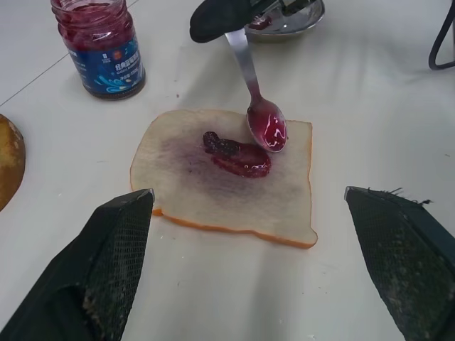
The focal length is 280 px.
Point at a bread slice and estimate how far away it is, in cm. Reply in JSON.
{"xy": [227, 174], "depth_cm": 20.5}
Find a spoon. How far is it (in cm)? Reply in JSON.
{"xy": [257, 92], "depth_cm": 19.6}
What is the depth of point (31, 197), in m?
0.21
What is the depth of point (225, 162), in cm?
21.0
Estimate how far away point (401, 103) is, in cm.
26.7
